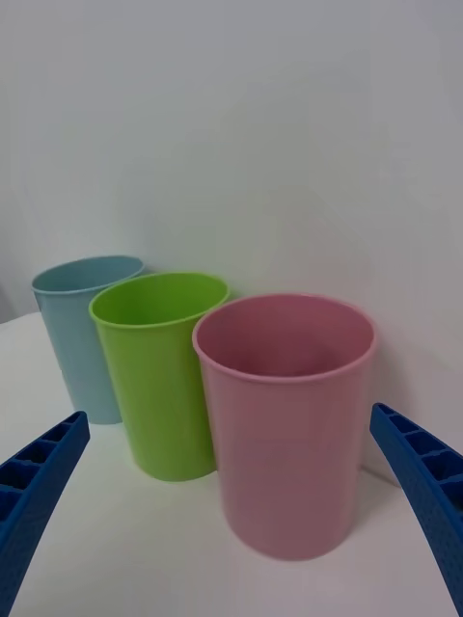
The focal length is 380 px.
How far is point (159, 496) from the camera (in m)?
0.452
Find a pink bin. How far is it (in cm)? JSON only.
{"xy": [289, 424], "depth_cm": 29.6}
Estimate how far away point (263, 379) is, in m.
0.278
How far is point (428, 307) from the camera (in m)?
0.348
